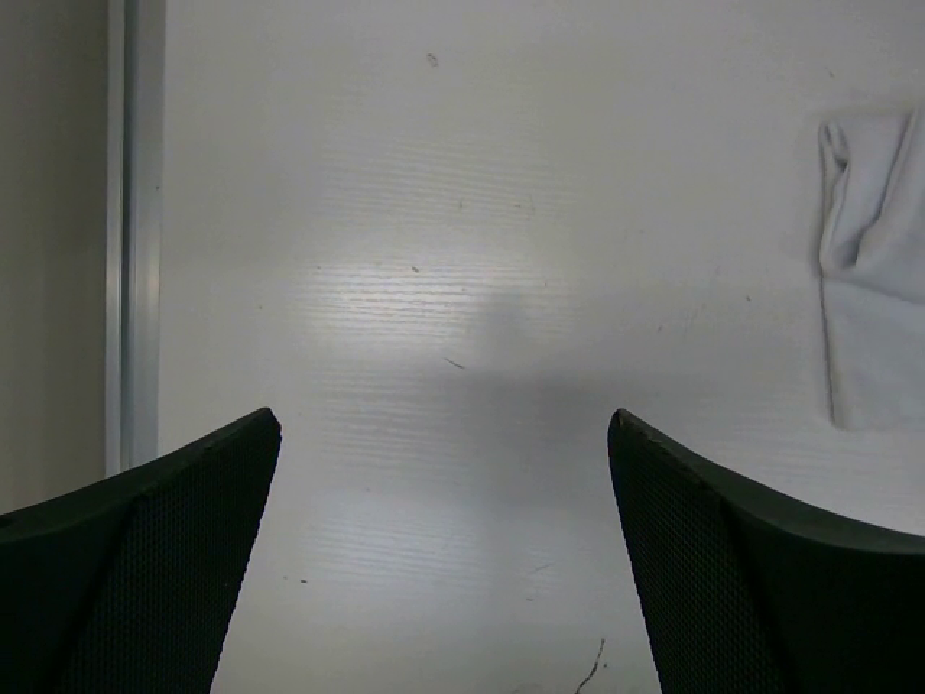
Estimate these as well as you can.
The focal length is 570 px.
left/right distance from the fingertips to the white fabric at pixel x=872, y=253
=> 22.7 cm to the right
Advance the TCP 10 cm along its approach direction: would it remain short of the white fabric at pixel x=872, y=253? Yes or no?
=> yes
